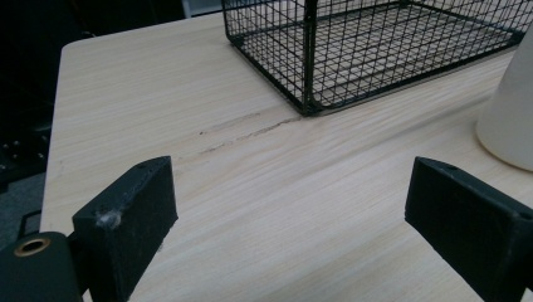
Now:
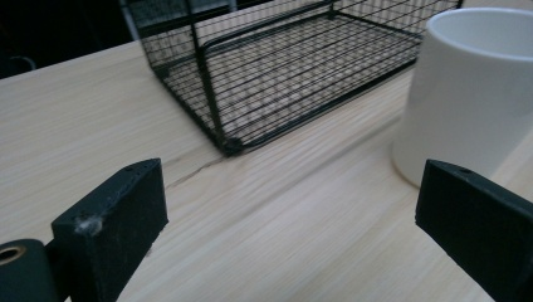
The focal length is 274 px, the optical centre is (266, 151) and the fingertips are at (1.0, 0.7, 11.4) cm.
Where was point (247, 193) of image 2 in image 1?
[326, 148]
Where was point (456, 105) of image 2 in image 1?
out of view
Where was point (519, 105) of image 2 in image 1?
out of view
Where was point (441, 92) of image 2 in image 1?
out of view
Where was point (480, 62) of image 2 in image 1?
out of view
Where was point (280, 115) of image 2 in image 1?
[357, 85]
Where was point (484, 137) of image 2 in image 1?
out of view
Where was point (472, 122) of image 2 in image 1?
out of view
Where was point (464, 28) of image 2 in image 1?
out of view
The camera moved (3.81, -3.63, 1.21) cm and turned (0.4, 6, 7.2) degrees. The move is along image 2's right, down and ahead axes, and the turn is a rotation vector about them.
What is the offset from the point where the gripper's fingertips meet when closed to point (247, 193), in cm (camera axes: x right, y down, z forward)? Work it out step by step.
Match in image 1: (326, 148)
Lens distortion: small
Corrected for the turn = (326, 148) rotated by (-0.4, -6, -7.2) degrees = (296, 144)
Parallax in x = 296 - 247 = 49 px
Pixels from centre = 296 - 266 = 30 px
Depth = (focal length * move right - pixels from centre * move ahead) / parallax = (274 * 3.81 - 30 * 1.21) / 49 = (1043.94 - 36.3) / 49 = 1007.64 / 49 = 20.6 cm
Right of the camera = (x - centre x) * depth / focal length = (247 - 266) * 20.6 / 274 = -1.4 cm
Down from the camera = (y - centre y) * depth / focal length = (193 - 151) * 20.6 / 274 = 3.2 cm
From the fingertips = (right, down, depth) - fingertips = (-1.4, 3.2, 20.6) - (1.0, 0.7, 11.4) = (-2.4, 2.5, 9.2) cm
Between the fingers? no
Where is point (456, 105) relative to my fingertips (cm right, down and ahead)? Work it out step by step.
Match in image 1: out of view, so can't triangulate
Depth by eye ≈ 14.3 cm
Right of the camera = (x - centre x) * depth / focal length = (456 - 266) * 14.3 / 274 = 9.9 cm
Down from the camera = (y - centre y) * depth / focal length = (105 - 151) * 14.3 / 274 = -2.4 cm
From the fingertips = (right, down, depth) - fingertips = (9.9, -2.4, 14.3) - (1.0, 0.7, 11.4) = (8.9, -3.1, 2.9) cm
Between the fingers? no
